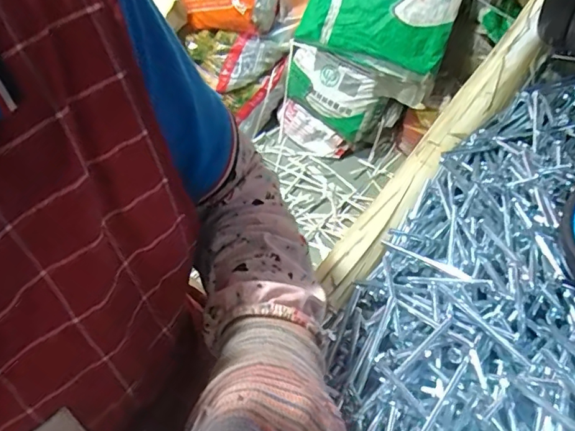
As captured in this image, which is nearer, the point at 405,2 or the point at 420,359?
the point at 420,359

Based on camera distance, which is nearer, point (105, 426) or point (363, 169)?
point (105, 426)

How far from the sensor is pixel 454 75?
1304 mm

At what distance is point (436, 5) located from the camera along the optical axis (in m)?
1.148

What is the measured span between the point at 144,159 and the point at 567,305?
0.974 ft

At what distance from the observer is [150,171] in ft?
0.890

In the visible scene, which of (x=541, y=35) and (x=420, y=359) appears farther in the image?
(x=541, y=35)

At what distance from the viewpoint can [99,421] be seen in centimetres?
28.5

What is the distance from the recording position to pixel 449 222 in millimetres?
432

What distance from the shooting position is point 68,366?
0.868 ft

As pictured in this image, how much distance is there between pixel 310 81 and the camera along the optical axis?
136.2 cm

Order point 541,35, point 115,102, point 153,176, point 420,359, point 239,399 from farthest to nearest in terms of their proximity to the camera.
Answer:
point 541,35 > point 420,359 > point 153,176 > point 115,102 > point 239,399

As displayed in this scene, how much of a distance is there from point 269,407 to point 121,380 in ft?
0.391

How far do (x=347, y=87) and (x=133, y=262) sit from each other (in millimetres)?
1094

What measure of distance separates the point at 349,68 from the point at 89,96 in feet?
3.619

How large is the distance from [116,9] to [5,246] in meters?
0.120

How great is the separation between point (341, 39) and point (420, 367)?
1036 millimetres

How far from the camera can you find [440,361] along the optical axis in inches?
13.98

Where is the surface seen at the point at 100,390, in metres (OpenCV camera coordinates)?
(-0.103, 0.097, 0.279)

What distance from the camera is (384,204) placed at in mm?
452

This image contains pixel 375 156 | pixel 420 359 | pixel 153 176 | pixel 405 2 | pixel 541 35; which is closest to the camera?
pixel 153 176

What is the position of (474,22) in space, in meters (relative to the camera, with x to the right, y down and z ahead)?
(0.462, -0.479, 1.203)

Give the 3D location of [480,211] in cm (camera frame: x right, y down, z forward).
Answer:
(17.1, -0.4, 43.1)
